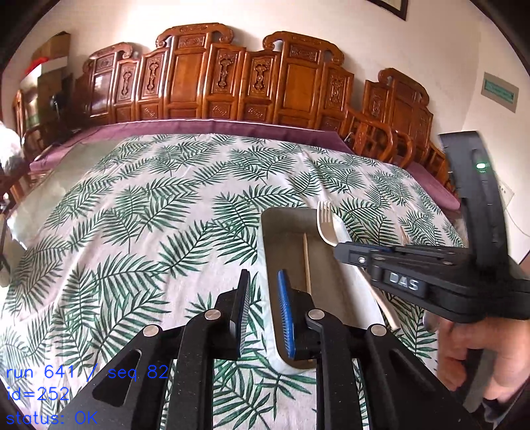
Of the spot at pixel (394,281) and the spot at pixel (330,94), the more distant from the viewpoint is the spot at pixel (330,94).
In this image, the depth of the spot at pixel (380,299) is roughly 189 mm.
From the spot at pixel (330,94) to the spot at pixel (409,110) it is 670 mm.
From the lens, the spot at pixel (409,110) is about 1056 mm away.
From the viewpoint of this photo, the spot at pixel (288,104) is 1076 mm away.
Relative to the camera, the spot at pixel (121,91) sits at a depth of 901 mm.
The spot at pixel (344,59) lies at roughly 925 mm from the camera.
